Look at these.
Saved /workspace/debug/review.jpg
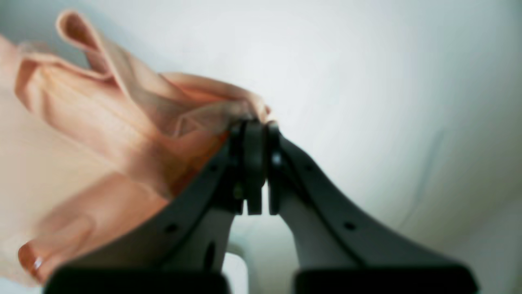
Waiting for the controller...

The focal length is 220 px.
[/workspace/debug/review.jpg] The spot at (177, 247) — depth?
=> approximately 5.3 cm
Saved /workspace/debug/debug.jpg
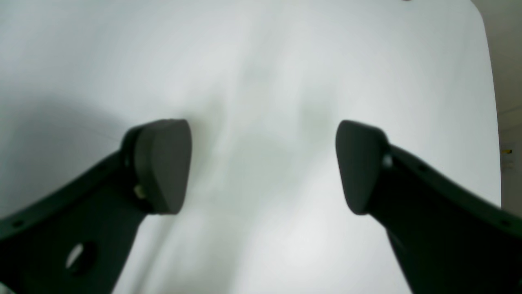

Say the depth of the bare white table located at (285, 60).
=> approximately 31.8 cm
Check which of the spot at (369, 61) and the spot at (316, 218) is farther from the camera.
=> the spot at (369, 61)
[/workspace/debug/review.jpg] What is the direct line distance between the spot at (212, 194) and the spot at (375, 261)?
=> approximately 4.8 cm
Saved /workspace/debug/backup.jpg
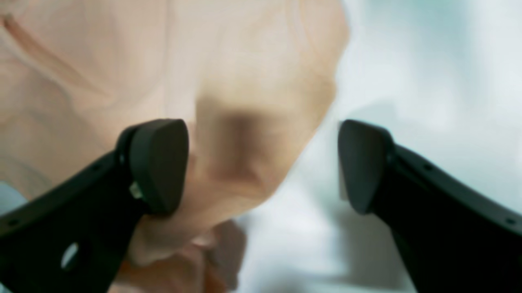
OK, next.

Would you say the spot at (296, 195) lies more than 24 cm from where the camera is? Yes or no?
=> no
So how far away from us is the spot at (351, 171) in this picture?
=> approximately 8.7 cm
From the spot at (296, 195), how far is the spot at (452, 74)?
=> approximately 9.8 cm
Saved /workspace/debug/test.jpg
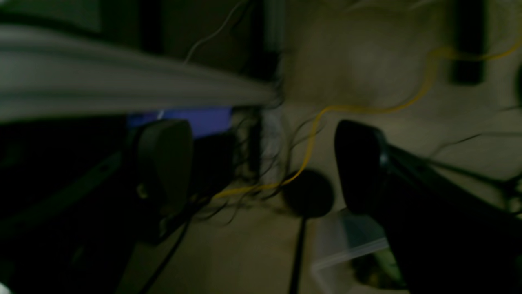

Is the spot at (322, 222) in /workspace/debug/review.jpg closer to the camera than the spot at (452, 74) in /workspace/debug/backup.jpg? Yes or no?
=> yes
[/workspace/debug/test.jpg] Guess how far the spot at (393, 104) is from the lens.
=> approximately 68.4 cm
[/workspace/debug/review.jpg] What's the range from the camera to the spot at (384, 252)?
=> approximately 5.0 cm
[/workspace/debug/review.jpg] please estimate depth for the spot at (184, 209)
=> approximately 6.5 cm
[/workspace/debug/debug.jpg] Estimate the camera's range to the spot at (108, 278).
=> approximately 6.4 cm
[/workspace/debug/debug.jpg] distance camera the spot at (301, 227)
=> approximately 27.7 cm
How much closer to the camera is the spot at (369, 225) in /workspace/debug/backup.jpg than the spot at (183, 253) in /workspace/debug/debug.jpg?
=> 11.5 cm
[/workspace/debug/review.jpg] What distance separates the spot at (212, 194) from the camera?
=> approximately 7.2 cm
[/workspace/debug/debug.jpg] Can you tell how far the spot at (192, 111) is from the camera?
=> approximately 27.1 cm
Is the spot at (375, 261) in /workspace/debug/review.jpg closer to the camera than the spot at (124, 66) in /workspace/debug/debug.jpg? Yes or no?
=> yes
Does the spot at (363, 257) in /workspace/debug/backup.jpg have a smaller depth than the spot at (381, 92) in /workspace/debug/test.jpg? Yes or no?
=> yes
